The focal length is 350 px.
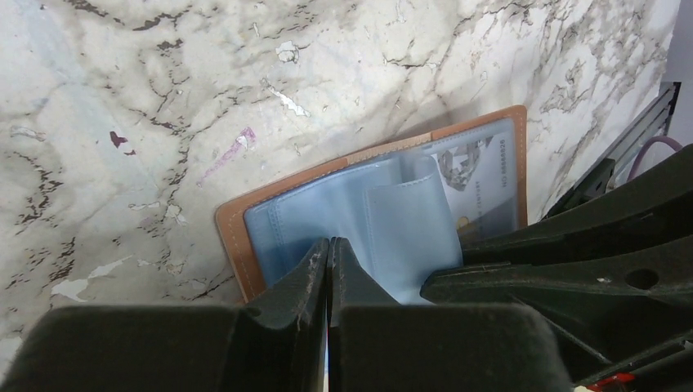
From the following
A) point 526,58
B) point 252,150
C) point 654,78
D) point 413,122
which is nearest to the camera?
point 252,150

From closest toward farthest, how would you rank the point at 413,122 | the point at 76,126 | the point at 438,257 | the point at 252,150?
the point at 76,126 < the point at 252,150 < the point at 438,257 < the point at 413,122

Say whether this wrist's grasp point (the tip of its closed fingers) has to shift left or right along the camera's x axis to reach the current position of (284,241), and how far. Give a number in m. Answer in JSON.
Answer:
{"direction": "left", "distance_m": 0.018}

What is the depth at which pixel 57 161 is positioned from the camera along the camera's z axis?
93mm

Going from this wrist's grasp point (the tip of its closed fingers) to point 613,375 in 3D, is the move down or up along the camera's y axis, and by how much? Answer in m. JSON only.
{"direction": "down", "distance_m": 0.054}

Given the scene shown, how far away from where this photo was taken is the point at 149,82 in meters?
0.101

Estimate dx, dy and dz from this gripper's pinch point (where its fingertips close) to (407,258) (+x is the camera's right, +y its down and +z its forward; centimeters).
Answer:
(3.3, 0.7, 0.7)

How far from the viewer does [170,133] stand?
108 mm

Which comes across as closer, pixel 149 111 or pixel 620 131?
pixel 149 111

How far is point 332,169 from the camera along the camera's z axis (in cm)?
14.9

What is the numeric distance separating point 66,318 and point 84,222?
84 millimetres

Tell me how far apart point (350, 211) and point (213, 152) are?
2.34 inches

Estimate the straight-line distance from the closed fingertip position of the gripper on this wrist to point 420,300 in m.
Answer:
0.052

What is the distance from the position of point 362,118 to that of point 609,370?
0.476 feet

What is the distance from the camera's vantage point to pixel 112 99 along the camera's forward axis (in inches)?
3.79

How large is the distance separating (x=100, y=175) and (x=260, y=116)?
2.05 inches

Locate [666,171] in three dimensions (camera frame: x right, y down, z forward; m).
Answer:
(0.127, -0.011, 0.141)

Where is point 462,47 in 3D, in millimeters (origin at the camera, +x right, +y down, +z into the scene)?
(59, -80, 185)

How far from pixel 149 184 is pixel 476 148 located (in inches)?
5.37

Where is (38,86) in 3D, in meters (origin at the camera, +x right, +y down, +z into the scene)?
(-0.077, -0.028, 0.086)

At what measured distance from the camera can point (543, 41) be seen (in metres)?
0.236

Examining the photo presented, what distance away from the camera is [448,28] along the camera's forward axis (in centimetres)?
17.3

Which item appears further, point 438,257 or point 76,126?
point 438,257

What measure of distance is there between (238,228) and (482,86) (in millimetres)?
161

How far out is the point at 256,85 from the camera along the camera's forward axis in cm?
12.1

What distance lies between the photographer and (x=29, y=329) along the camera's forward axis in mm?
100

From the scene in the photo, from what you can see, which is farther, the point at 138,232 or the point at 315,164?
the point at 315,164
